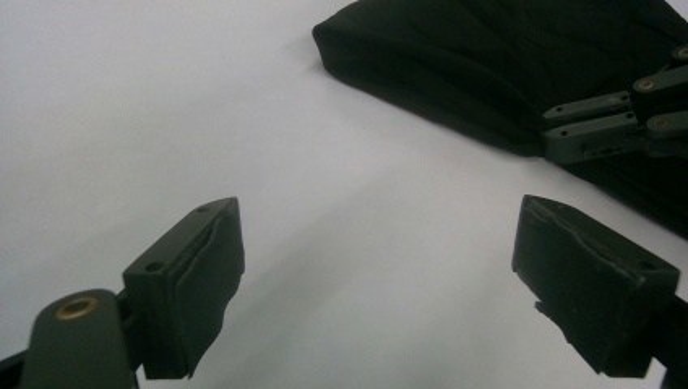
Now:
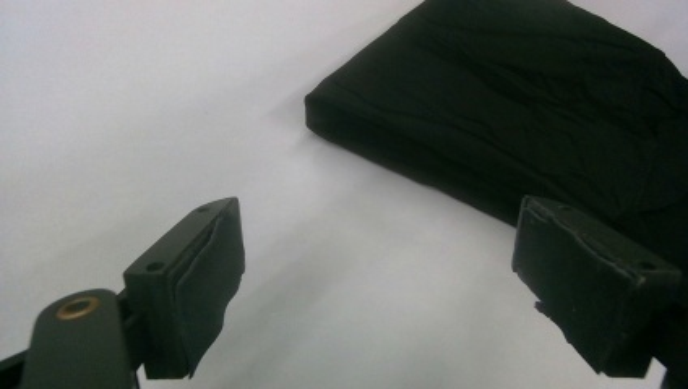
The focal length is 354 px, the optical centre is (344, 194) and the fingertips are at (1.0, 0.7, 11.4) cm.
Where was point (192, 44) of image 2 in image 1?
out of view
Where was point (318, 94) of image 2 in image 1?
[329, 25]
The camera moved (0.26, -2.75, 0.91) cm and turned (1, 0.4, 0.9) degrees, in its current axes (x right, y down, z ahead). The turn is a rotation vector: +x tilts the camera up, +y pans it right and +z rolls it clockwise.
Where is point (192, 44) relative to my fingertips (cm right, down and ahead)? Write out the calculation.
In image 1: out of view, so can't triangulate
Depth by eye ≈ 19.4 cm
Right of the camera = (x − centre x) × depth ÷ focal length = (192 − 344) × 19.4 ÷ 354 = -8.3 cm
Down from the camera = (y − centre y) × depth ÷ focal length = (44 − 194) × 19.4 ÷ 354 = -8.2 cm
Offset = (right, down, depth) − fingertips = (-8.3, -8.2, 19.4) − (1.0, 0.7, 11.4) = (-9.3, -8.9, 8.0) cm
Would closing now pinch that exact spot? no
